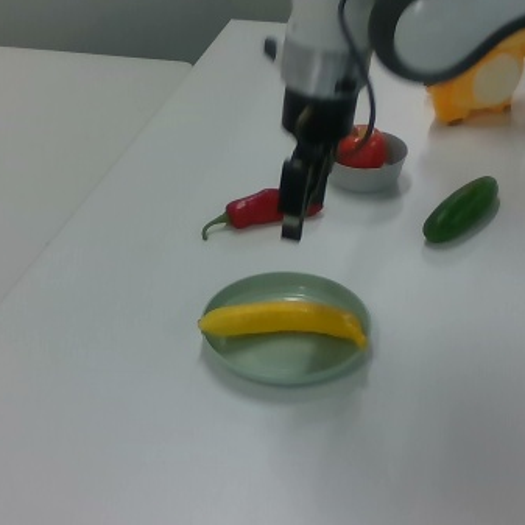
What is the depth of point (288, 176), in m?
0.962
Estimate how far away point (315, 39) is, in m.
0.903
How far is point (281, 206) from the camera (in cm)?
97.9
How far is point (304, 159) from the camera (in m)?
0.979
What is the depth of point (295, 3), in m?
0.908
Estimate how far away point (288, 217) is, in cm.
98.1
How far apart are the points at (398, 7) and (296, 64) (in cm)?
15.0
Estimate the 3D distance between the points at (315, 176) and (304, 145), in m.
0.040
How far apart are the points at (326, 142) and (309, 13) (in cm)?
13.5
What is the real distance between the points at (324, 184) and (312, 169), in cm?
10.1
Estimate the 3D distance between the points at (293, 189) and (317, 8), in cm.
18.0
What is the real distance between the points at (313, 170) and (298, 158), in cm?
2.2
